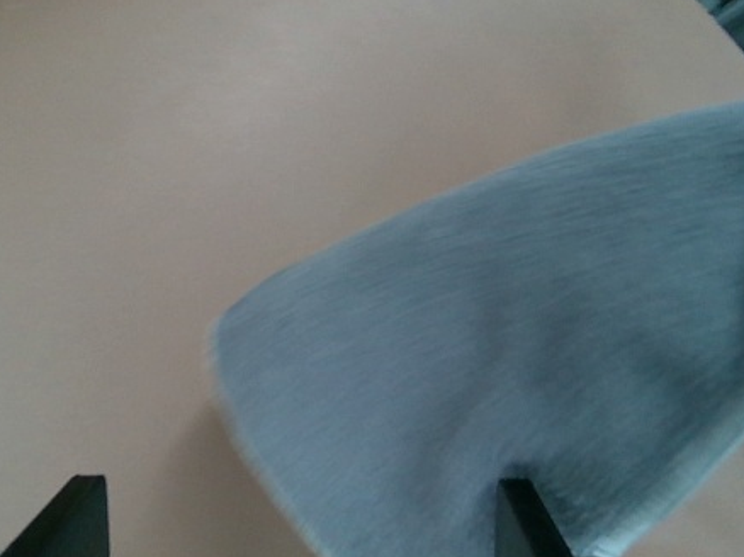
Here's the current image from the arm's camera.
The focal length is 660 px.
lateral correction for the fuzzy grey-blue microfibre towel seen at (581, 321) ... Right.
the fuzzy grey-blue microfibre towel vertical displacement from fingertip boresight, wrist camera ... Up by 2 inches.
